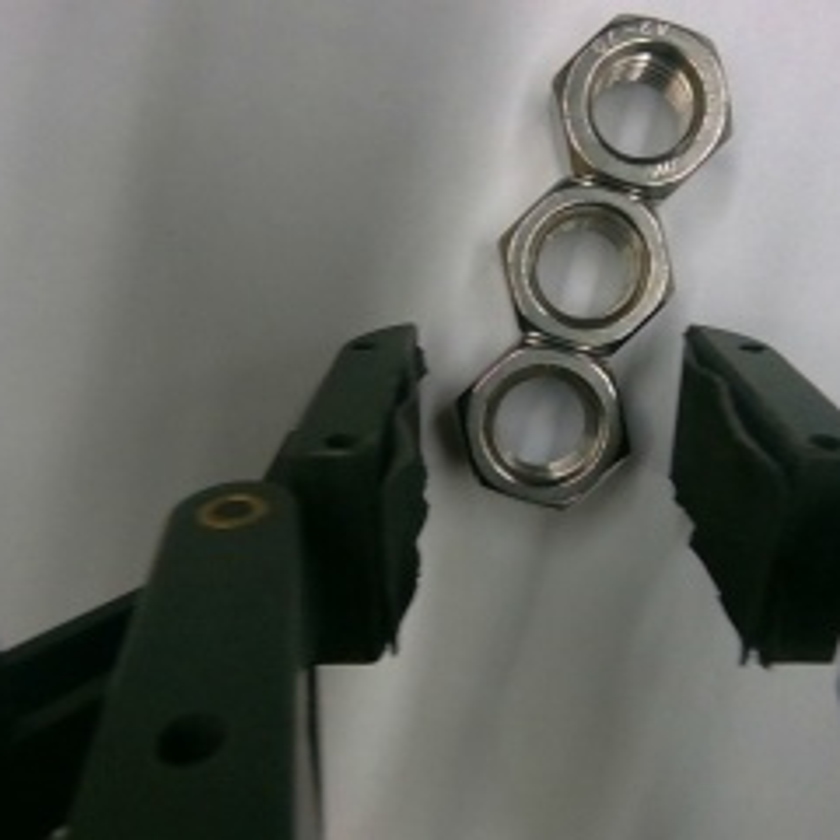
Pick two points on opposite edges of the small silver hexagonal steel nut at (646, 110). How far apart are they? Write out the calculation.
Physical size: about 2.0 cm
Edge pixels: (584, 48), (698, 162)
Size in the image = sqrt((698 - 584)^2 + (162 - 48)^2) = 161 px
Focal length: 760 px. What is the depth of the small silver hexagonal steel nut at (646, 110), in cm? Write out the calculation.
Depth = focal length * physical size / size in the image = 760 * 2.0 / 161 = 9.4 cm
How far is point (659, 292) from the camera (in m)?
0.098
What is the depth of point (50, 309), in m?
0.106
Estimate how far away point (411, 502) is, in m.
0.083
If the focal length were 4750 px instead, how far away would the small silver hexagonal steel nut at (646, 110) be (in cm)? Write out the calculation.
Depth = focal length * physical size / size in the image = 4750 * 2.0 / 161 = 59.0 cm
